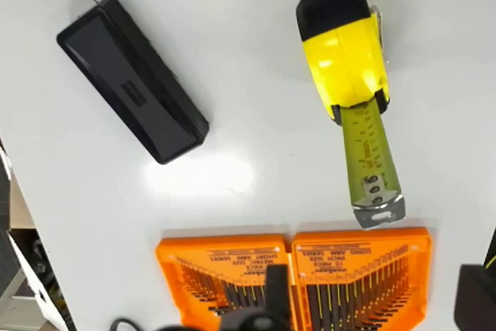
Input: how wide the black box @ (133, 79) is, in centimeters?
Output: 5.2 centimeters
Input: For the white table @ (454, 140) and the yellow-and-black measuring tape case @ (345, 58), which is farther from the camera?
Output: The white table
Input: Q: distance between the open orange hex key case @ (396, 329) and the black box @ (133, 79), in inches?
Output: 14.1 inches
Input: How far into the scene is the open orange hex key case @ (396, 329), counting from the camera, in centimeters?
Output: 53.9 centimeters
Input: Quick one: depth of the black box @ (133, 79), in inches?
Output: 14.6 inches
